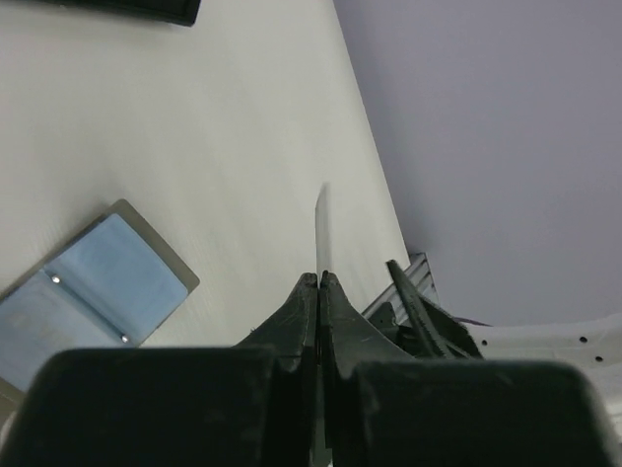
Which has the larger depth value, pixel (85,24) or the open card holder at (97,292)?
pixel (85,24)
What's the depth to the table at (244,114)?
0.49 m
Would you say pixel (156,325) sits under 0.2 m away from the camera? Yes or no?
no
